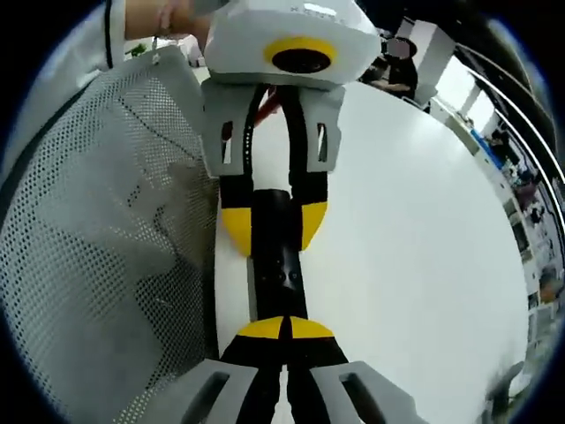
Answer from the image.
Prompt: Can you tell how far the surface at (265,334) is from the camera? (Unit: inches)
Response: 3.1 inches.

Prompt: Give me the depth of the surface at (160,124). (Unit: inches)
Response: 6.5 inches.

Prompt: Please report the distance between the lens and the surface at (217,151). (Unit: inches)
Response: 4.2 inches.

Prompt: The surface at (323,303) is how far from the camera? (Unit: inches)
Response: 5.8 inches.

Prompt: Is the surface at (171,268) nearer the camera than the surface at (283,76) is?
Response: No.

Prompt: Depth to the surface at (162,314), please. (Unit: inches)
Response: 5.6 inches.

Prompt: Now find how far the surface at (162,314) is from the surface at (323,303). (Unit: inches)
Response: 6.1 inches.

